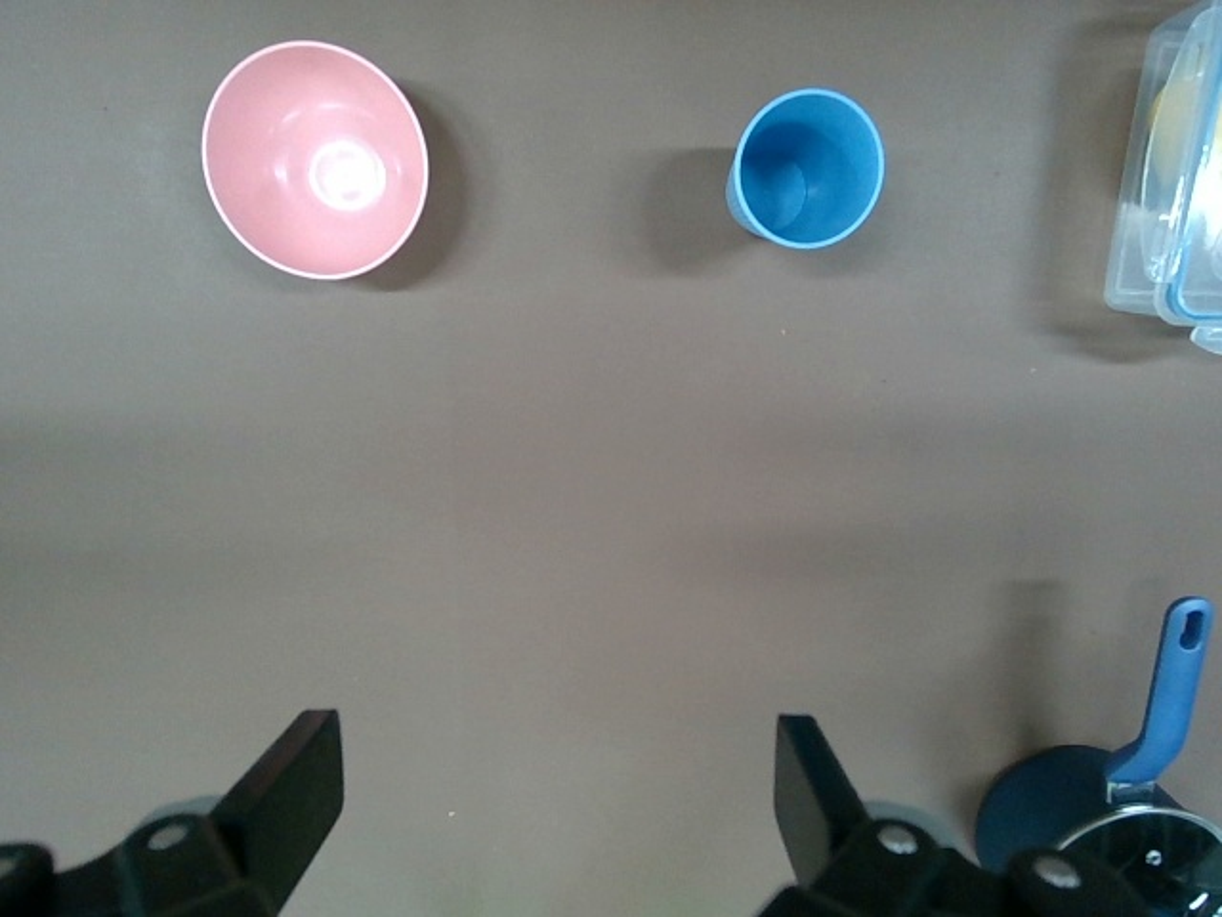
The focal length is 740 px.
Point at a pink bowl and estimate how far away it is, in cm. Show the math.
Location: (316, 161)
Edge pixels: (237, 237), (391, 83)
Apparent size = √((391 − 237)² + (237 − 83)²) = 218 px
True size ≈ 13.5 cm
Depth = focal length × true size / apparent size = 740 × 13.5 / 218 = 45.8 cm
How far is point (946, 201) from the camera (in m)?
0.507
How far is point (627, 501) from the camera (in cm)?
55.2
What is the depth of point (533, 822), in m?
0.620
